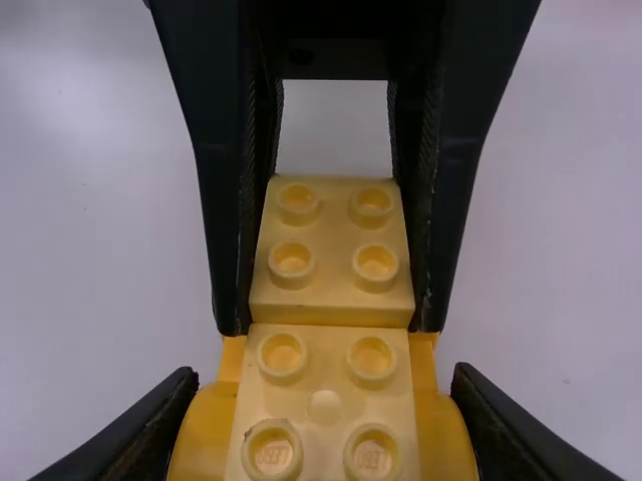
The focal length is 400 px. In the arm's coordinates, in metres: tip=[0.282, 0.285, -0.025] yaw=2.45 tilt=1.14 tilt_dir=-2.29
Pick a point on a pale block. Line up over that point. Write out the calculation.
Pale block: pixel (332, 247)
Going straight down, the gripper lands at: (325, 389)
Gap right in the picture ≈ 0.000 m
Gap up in the picture ≈ 0.018 m
Picture right, in the arm's axes = (cos(yaw), sin(yaw)) = (cos(2.45), sin(2.45)) = (-0.770, 0.638)
Picture up, in the arm's axes = (-sin(yaw), cos(yaw)) = (-0.638, -0.770)
Move = gap right * picture right + gap up * picture up = 0.000 * (-0.770, 0.638) + 0.018 * (-0.638, -0.770) = (-0.011, -0.014) m
Target = tip + move = (0.282, 0.285) + (-0.011, -0.014) = (0.271, 0.271) m
Length of the move = sqrt((-0.011)^2 + (-0.014)^2) = 0.018 m
Lined up to begin with (within 0.02 m)? 0.018 < 0.02, so yes
